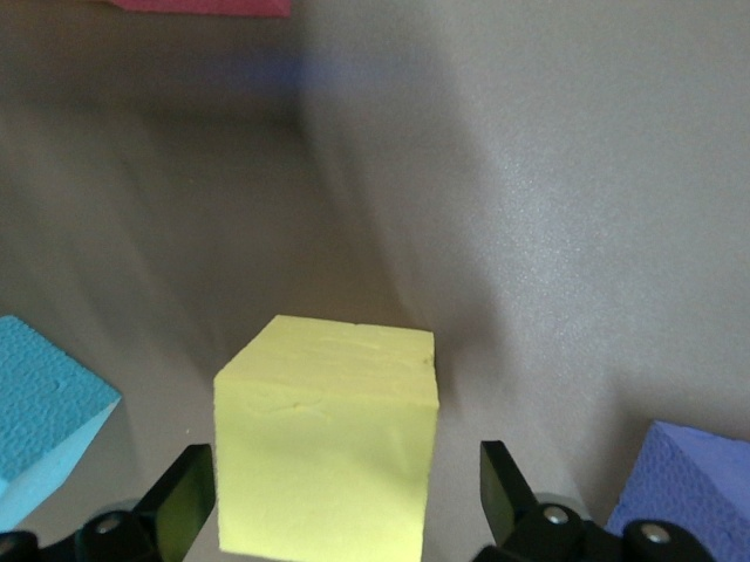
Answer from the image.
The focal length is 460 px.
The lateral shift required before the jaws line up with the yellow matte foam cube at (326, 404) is 0.1 inches to the left.
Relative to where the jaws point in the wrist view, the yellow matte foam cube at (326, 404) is 1.3 inches up.
